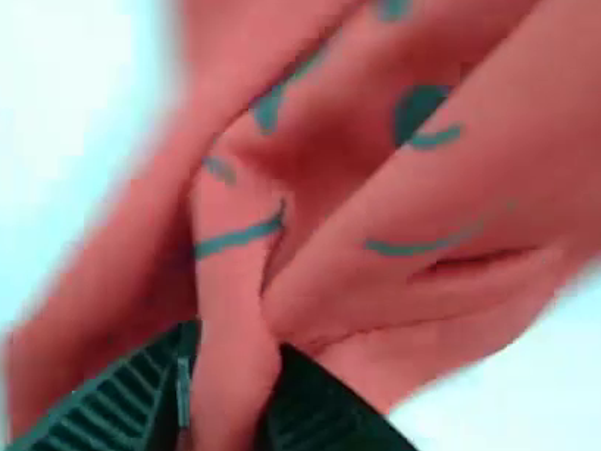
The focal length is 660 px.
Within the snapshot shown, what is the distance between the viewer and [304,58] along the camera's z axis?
13.5 centimetres

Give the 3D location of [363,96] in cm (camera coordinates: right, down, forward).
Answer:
(1.2, -2.5, 13.1)

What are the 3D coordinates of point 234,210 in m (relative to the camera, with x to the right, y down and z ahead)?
(-0.013, -0.003, 0.130)

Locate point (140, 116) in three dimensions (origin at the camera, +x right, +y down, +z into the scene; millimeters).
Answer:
(-35, -24, 145)

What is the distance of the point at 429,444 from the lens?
153 mm

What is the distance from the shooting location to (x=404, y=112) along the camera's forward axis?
0.437 feet

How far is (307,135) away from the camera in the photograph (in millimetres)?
132

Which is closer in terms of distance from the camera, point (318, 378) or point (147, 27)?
point (318, 378)

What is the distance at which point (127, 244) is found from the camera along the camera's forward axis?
0.14 m

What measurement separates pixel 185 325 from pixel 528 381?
0.08 metres

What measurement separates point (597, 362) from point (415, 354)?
0.132 ft

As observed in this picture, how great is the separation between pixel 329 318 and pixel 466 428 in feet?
0.16

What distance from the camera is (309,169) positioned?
13.6 cm

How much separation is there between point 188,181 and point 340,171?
31mm

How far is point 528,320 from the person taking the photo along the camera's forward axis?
142 mm

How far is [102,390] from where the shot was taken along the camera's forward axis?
0.347ft

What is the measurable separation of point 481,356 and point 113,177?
0.293 feet

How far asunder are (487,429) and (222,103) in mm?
93

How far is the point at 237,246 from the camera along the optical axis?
0.415ft

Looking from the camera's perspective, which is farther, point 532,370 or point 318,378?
point 532,370

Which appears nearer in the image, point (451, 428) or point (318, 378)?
point (318, 378)
